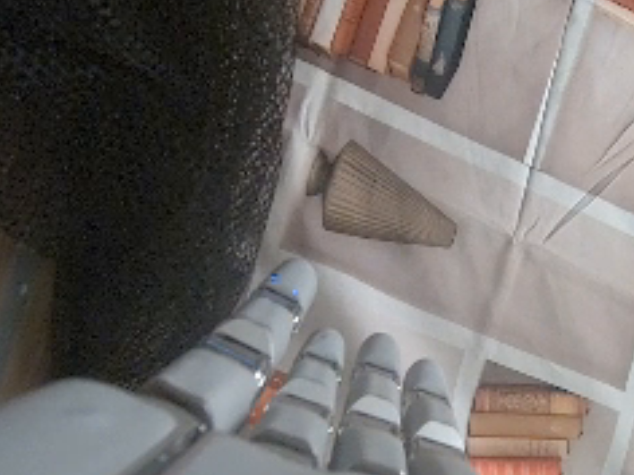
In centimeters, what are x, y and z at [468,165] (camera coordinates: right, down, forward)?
(13.9, -6.0, 53.7)

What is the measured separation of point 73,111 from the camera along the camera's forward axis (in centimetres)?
19.4

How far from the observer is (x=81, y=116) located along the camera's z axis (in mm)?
197

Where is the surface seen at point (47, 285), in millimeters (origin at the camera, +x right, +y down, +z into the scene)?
(-106, 21, 277)

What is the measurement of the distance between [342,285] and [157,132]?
33.7 cm

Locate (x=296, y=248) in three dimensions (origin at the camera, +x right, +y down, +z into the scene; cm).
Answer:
(-1.3, 1.1, 53.5)

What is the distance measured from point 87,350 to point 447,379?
0.316m

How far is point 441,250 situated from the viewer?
0.529 m

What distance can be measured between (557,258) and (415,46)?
217mm

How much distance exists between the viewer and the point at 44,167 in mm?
210

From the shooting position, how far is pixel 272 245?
1.753 ft

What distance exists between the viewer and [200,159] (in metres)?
0.216

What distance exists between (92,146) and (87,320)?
9.9cm

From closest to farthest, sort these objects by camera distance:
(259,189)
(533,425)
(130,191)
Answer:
(130,191)
(259,189)
(533,425)

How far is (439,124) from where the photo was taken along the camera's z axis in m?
0.544

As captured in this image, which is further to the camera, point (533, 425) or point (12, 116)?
point (533, 425)

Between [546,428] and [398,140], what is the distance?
10.85 inches

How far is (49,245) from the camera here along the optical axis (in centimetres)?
23.8

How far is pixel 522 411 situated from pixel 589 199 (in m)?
0.193

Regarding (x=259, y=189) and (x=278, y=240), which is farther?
(x=278, y=240)

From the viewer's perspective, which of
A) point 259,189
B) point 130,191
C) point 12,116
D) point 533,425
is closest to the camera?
point 12,116

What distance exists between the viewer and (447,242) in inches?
20.85
